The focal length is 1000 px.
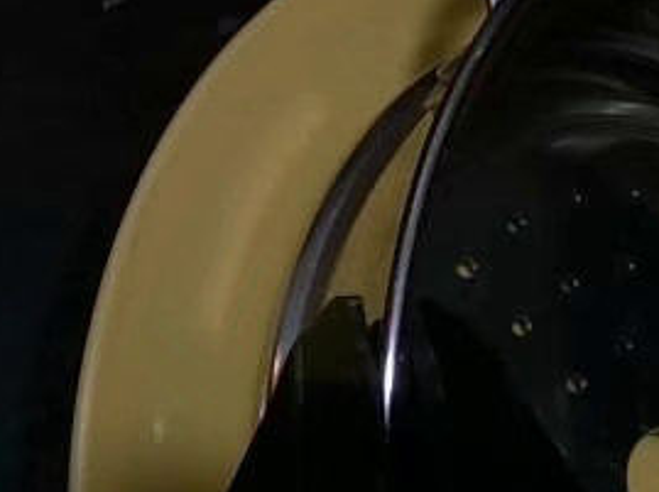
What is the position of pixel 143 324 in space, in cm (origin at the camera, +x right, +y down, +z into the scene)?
(-2.5, 1.0, 13.2)

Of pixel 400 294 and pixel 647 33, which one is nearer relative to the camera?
pixel 400 294

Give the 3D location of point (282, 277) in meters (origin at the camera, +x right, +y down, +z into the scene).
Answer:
(-0.007, 0.004, 0.141)

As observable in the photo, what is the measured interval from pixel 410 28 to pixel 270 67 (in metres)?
0.03

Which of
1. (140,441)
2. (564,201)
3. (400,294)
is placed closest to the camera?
(400,294)

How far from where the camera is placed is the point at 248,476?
0.08 metres

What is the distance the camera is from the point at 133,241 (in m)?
0.13

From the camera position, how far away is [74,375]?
0.498ft

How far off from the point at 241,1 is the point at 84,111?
0.04 meters

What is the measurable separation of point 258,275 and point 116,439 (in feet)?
0.10

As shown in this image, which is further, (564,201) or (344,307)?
(564,201)

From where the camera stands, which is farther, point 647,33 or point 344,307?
point 647,33

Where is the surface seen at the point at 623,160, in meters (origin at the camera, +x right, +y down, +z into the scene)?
(0.054, -0.016, 0.184)

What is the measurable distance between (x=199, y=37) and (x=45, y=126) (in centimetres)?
3.4

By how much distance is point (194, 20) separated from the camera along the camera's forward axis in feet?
0.58

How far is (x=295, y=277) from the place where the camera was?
14.1cm

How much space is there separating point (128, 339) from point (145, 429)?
0.01m

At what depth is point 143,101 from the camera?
0.17 m

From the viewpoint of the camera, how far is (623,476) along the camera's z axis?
17.2cm

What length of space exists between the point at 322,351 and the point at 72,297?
0.07 meters

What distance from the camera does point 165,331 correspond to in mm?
134

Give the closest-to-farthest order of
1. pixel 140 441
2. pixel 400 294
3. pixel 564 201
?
1. pixel 400 294
2. pixel 140 441
3. pixel 564 201

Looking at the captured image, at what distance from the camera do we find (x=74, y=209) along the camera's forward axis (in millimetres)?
158
